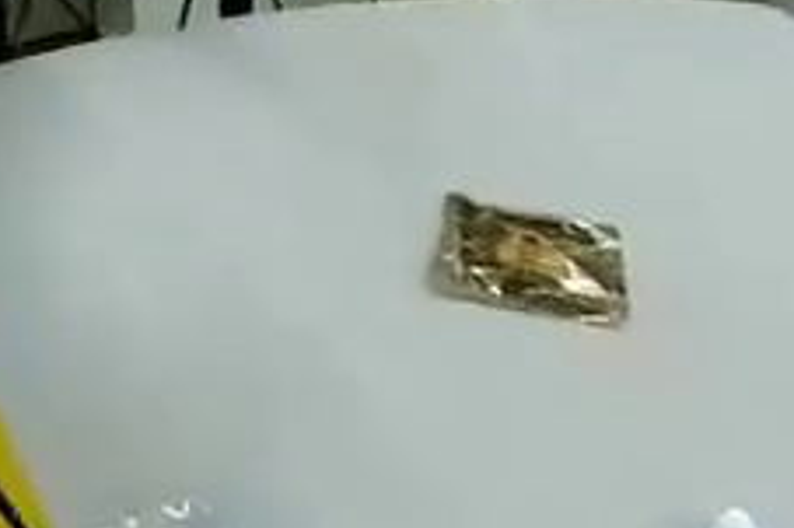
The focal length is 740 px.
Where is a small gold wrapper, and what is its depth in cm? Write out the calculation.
Pixel: (547, 264)
Endpoints: (444, 243), (626, 279)
Size in the image = sqrt((626 - 444)**2 + (279 - 243)**2) = 186 px
Physical size ~ 6.3 cm
Distance from the camera = focal length * physical size / size in the image = 740 * 6.3 / 186 = 25.1 cm
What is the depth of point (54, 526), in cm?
15.0
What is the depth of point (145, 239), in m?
0.237
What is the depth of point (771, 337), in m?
0.221
